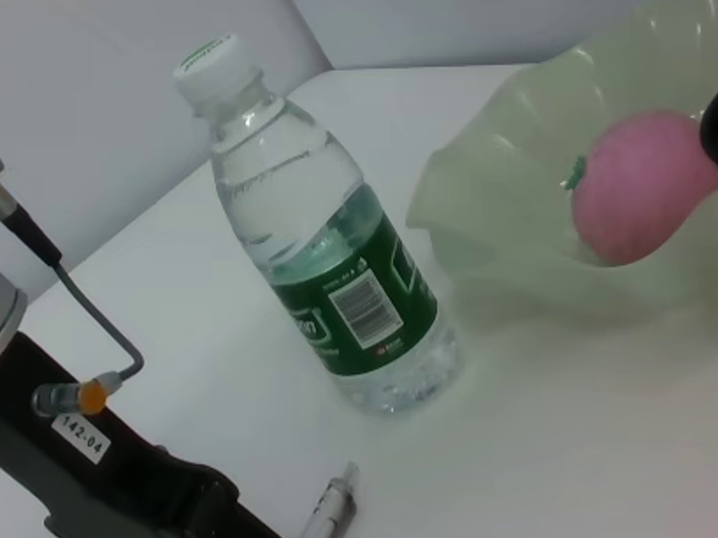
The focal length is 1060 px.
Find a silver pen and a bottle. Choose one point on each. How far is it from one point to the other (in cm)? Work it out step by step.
Silver pen: pixel (332, 516), depth ≈ 42.9 cm
Bottle: pixel (309, 222), depth ≈ 43.0 cm
Difference in the image plane ≈ 11.9 cm
Depth difference = 43.0 - 42.9 = 0.1 cm
Total distance = sqrt(difference in the image plane^2 + depth difference^2) = sqrt(11.9^2 + 0.1^2) = 11.9 cm
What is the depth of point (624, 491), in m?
0.368
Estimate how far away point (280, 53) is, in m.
0.941
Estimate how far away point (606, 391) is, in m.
0.414
